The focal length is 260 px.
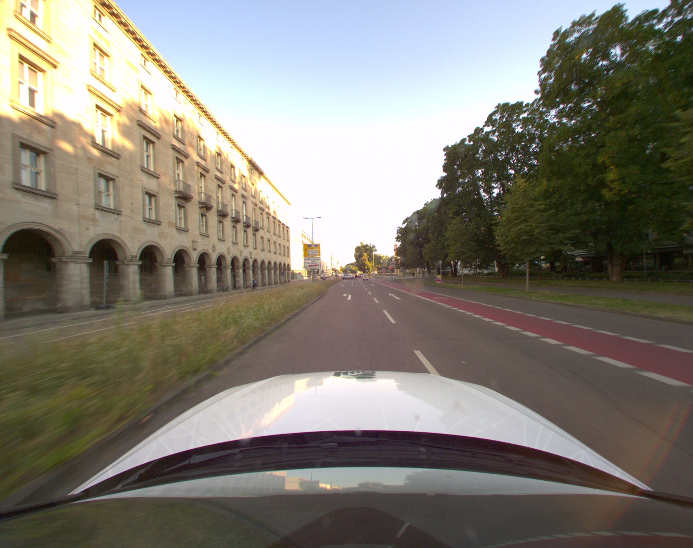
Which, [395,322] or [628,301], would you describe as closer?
[395,322]

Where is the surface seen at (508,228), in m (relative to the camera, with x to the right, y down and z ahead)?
(10.04, -2.77, 16.54)

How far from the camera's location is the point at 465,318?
28.4 feet

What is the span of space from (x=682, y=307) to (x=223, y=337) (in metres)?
14.9

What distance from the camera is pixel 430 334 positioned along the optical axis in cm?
642

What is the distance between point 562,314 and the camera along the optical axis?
922 centimetres

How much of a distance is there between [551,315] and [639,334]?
2.69m

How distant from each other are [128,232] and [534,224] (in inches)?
1051

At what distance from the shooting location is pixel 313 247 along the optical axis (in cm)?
3067

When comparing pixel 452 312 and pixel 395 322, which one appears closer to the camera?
pixel 395 322

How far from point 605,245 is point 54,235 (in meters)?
32.2

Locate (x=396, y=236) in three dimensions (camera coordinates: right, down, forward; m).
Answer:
(10.98, -8.55, 63.47)

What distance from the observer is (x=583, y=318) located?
8274 mm

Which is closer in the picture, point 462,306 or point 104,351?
point 104,351

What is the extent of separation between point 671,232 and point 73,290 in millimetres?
33317

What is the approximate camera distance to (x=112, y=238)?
17257mm

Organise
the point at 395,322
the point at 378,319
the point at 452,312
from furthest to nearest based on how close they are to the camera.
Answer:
the point at 452,312 → the point at 378,319 → the point at 395,322

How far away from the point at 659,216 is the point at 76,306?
3297 cm

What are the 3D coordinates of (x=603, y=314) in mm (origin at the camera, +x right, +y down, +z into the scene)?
(8729, 1440, 8989)

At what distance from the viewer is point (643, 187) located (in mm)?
14474

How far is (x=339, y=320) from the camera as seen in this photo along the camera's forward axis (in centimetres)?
857

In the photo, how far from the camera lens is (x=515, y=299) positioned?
46.7 feet

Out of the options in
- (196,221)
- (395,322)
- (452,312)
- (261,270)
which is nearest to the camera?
(395,322)
